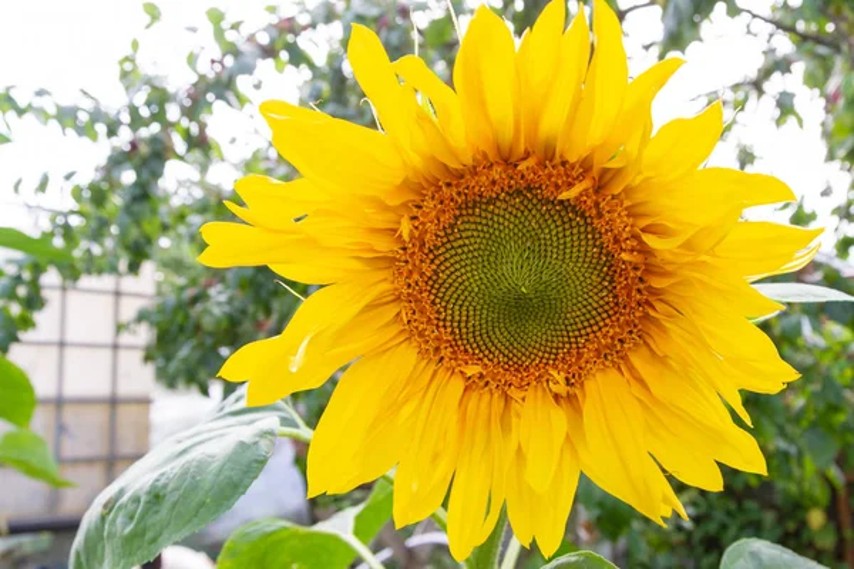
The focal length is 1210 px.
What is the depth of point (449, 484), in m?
0.524
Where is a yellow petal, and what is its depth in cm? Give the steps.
Location: (275, 249)
Endpoints: (202, 238), (375, 263)
Span in the image = sqrt((375 - 202)^2 + (263 - 238)^2) = 175 px
True span ≈ 7.1 cm
Distance from the camera = focal length * true span / span in the image = 1210 * 7.1 / 175 = 49.1 cm
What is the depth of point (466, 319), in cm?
57.1
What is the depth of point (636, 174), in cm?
49.1
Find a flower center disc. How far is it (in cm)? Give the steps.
Location: (520, 275)
Endpoints: (400, 252), (639, 300)
Span in the image = sqrt((639 - 400)^2 + (300 - 252)^2) = 244 px
True span ≈ 11.1 cm
Distance from the camera = focal length * true span / span in the image = 1210 * 11.1 / 244 = 55.0 cm
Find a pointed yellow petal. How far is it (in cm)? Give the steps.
Location: (309, 343)
Endpoints: (228, 380), (387, 290)
Span in the image = sqrt((387 - 228)^2 + (380 - 290)^2) = 183 px
True span ≈ 7.6 cm
Distance from the camera = focal length * true span / span in the image = 1210 * 7.6 / 183 = 50.3 cm
